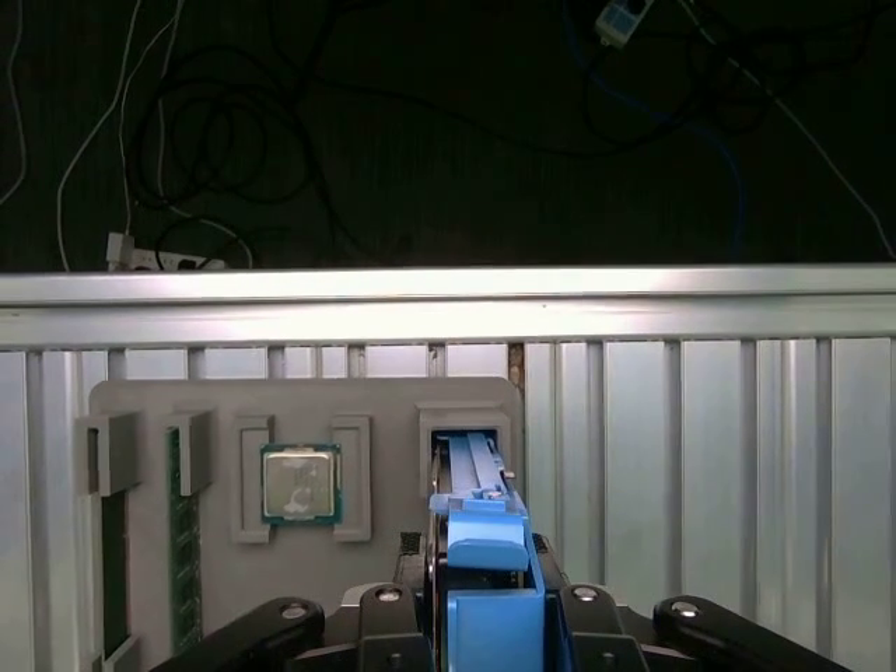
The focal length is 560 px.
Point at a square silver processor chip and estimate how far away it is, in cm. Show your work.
Location: (300, 479)
Endpoints: (300, 447), (300, 521)
Size in pixels = 521 - 447 = 74 px
Physical size ≈ 3.5 cm
Distance from the camera = focal length * physical size / size in pixels = 560 * 3.5 / 74 = 26.5 cm
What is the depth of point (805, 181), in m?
1.128
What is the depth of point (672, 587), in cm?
28.3
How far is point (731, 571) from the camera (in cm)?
28.4
